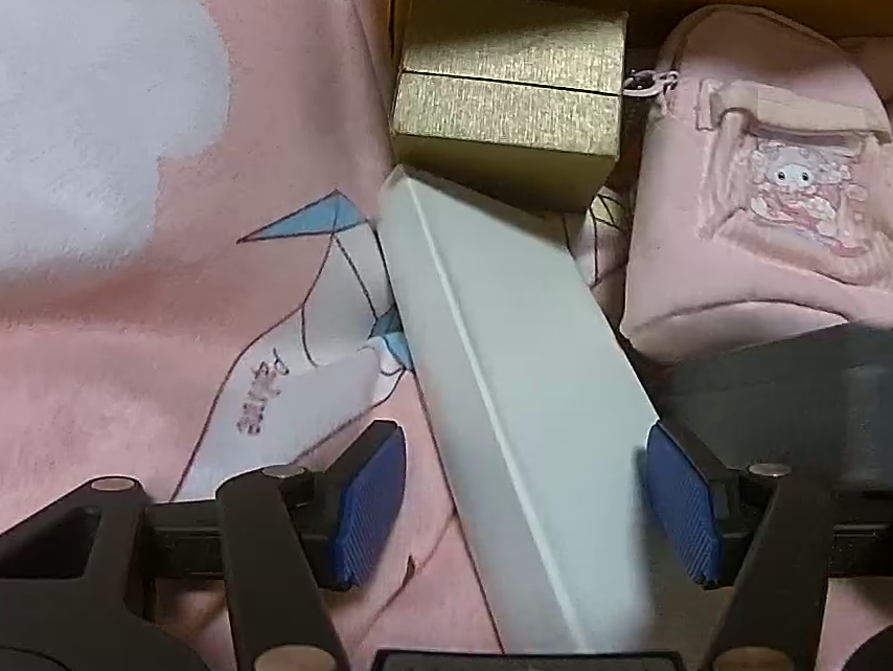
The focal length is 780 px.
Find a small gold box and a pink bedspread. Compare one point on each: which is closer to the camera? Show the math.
Small gold box: pixel (509, 89), depth: about 20.0 cm
Pink bedspread: pixel (39, 155), depth: about 12.4 cm
Compare the depths: 12.4 < 20.0
Closer: pink bedspread
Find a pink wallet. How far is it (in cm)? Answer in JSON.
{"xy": [771, 202], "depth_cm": 21.2}
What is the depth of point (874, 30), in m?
0.282
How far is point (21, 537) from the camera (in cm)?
7.5
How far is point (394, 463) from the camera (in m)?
0.139
